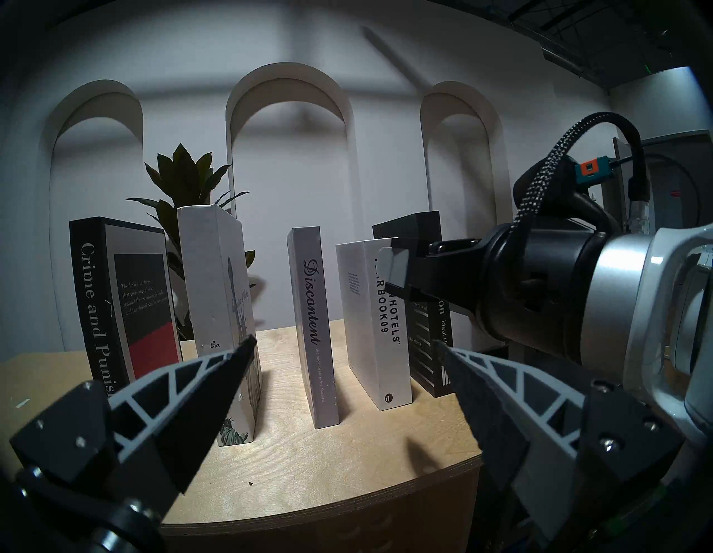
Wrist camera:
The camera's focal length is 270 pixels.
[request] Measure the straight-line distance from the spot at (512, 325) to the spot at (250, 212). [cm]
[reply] 181
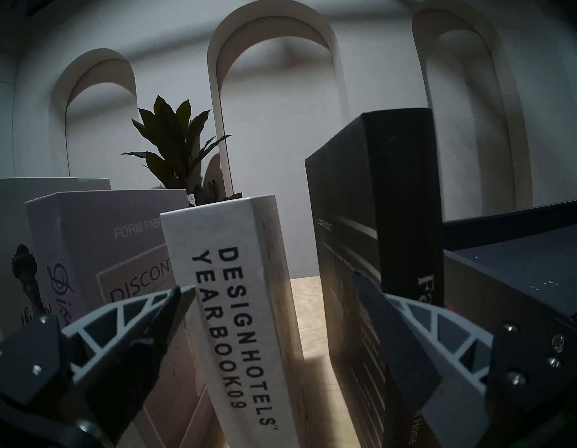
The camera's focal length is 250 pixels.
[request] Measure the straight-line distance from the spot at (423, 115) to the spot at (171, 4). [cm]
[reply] 202
